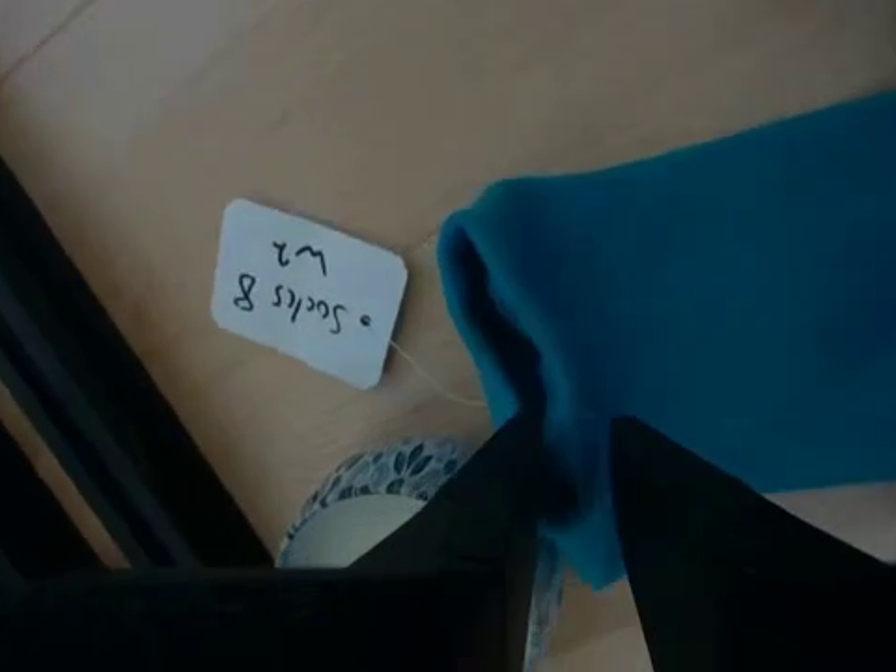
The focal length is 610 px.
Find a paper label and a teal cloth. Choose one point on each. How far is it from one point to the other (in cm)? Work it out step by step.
Paper label: at (308, 295), depth ≈ 13.8 cm
Teal cloth: at (779, 320), depth ≈ 11.6 cm
Gap across the image ≈ 9.9 cm
Depth gap = 13.8 − 11.6 = 2.2 cm
Total distance = √(gap across the image² + depth gap²) = √(9.9² + 2.2²) = 10.1 cm
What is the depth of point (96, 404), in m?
0.15
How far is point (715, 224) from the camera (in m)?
0.11
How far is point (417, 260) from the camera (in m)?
0.13
